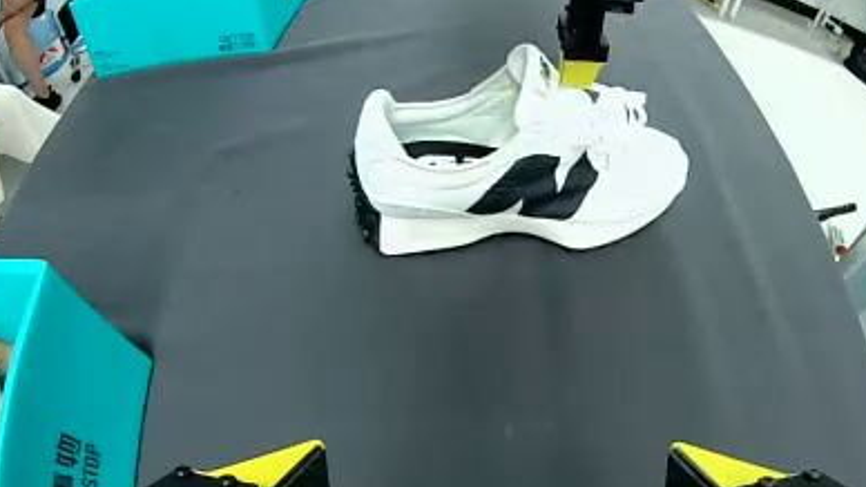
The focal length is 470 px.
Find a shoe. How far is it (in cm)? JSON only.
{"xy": [527, 155], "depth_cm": 32.0}
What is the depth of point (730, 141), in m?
0.508
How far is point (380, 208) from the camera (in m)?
0.330
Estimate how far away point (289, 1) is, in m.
0.512
